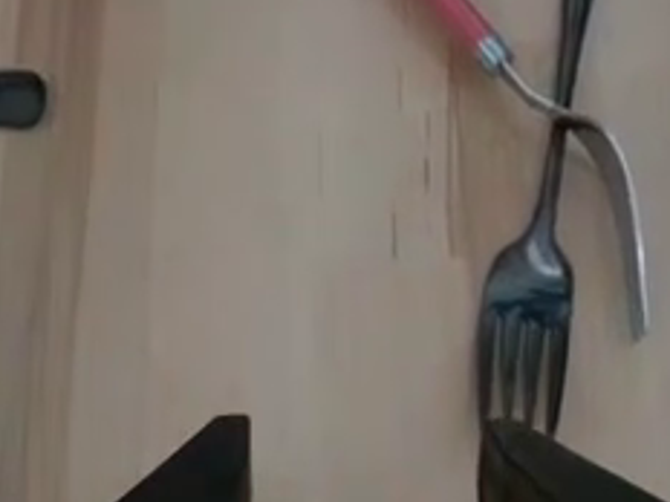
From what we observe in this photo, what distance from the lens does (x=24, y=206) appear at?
0.916 feet

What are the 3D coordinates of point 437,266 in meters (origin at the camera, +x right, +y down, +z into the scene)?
(0.030, 0.005, 0.278)

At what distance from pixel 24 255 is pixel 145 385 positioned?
5.4 cm

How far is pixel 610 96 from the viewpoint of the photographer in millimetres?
299

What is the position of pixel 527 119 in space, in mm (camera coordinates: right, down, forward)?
(59, -40, 296)

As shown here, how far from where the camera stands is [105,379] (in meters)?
0.262

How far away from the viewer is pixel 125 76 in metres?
0.296

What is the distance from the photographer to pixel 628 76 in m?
0.302

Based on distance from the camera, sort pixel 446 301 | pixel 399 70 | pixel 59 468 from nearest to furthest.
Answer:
pixel 59 468, pixel 446 301, pixel 399 70

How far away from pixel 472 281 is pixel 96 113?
0.413 feet

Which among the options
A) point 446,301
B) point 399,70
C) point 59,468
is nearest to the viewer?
point 59,468

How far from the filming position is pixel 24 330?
0.266 m

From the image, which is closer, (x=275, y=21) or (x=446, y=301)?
(x=446, y=301)

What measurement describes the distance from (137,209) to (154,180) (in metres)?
0.011

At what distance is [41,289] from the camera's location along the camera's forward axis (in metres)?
0.271

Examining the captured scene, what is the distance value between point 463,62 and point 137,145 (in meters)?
0.106

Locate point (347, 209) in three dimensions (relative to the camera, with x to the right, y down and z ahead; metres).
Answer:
(0.004, -0.012, 0.283)

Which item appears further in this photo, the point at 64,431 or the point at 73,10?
the point at 73,10

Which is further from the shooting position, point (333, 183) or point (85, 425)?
point (333, 183)

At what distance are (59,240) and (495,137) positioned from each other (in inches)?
5.36

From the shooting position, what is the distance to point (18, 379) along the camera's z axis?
26.1 centimetres

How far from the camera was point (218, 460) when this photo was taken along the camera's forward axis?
0.295 ft

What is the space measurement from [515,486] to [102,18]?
249 millimetres
